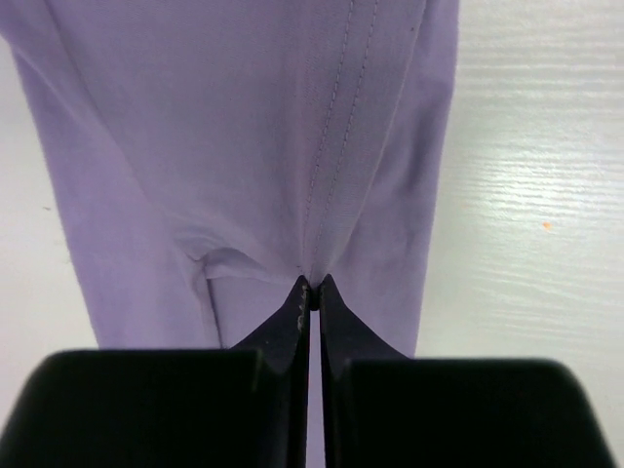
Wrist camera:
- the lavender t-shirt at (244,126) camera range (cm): 17.2
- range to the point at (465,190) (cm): 16.6
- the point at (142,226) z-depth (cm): 20.8
